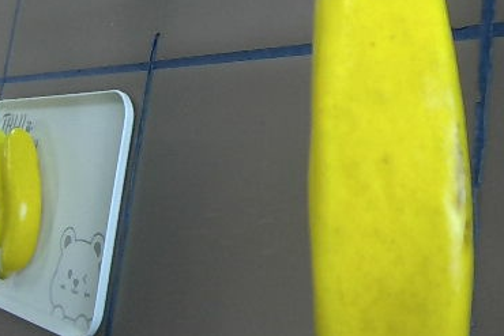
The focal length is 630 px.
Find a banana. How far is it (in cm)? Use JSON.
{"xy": [390, 165], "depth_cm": 11.3}
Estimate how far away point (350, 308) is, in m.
0.11
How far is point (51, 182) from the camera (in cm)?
77.7
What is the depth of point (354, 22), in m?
0.12
